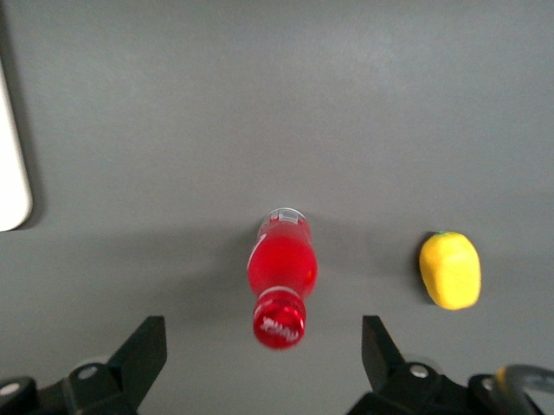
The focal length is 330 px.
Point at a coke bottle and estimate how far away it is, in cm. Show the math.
Location: (281, 268)
Opposite edges: (248, 278), (316, 278)
Size in pixels = 316 - 248 = 68 px
Actual size ≈ 4.3 cm
Depth = focal length · actual size / size in pixels = 330 · 4.3 / 68 = 20.9 cm
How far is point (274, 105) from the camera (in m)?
0.32
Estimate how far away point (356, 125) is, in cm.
32.3
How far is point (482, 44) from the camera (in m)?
0.31
